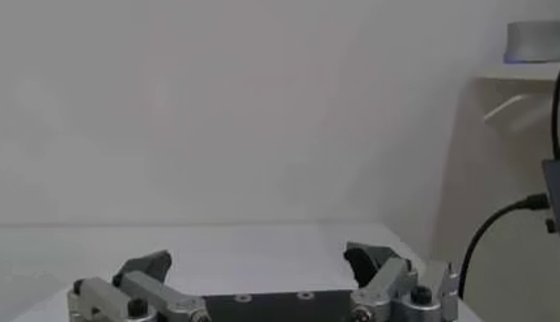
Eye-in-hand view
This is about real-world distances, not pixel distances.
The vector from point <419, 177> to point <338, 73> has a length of 19.5 cm.
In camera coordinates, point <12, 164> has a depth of 55.2 cm.
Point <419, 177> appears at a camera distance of 64.9 cm.
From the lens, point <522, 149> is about 59.7 cm away.
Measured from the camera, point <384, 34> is 59.2 cm away.
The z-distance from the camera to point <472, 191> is 65.7 cm.
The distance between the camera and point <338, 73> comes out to 59.5 cm.
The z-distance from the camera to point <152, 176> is 58.7 cm.
